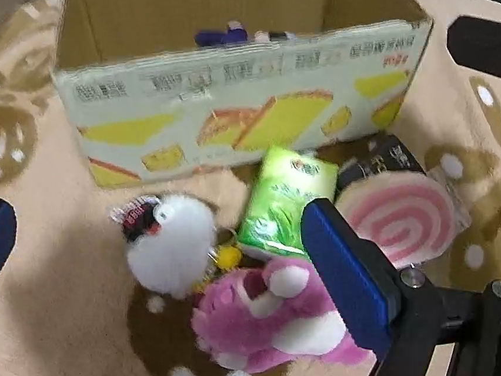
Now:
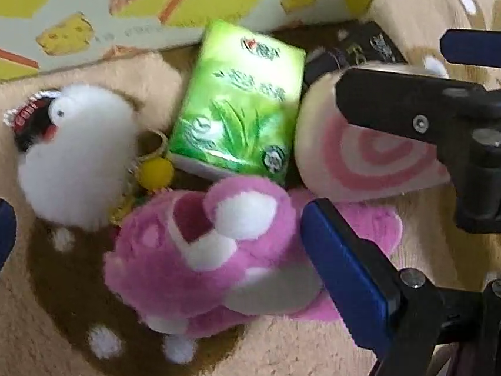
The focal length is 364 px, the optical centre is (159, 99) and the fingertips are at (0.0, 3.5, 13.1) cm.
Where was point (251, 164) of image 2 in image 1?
[296, 250]
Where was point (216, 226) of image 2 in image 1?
[269, 288]
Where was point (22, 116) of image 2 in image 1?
[131, 216]
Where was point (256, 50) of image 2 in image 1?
[302, 169]
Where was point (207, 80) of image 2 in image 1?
[266, 192]
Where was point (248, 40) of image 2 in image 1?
[295, 161]
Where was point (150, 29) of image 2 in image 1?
[225, 153]
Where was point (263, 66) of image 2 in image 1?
[306, 180]
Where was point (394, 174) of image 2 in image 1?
[398, 251]
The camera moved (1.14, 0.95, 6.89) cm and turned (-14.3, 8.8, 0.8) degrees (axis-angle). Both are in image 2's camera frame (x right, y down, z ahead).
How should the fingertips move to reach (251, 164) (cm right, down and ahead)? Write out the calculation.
Match in image 1: (296, 250)
Lens distortion: too large to triangulate
Estimated depth: about 14.6 cm
Right of the camera: about 3.9 cm
Down from the camera: about 2.7 cm
From the fingertips = (right, down, depth) - fingertips = (3.9, 2.7, 14.6) - (0.0, 3.5, 13.1) = (3.9, -0.8, 1.5) cm
Would the fingertips close on that exact spot? no
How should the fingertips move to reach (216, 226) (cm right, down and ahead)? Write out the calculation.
Match in image 1: (269, 288)
Lens distortion: too large to triangulate
Estimated depth: about 10.8 cm
Right of the camera: about 1.8 cm
Down from the camera: about 4.0 cm
From the fingertips = (right, down, depth) - fingertips = (1.8, 4.0, 10.8) - (0.0, 3.5, 13.1) = (1.8, 0.5, -2.3) cm
Would the fingertips close on that exact spot? yes
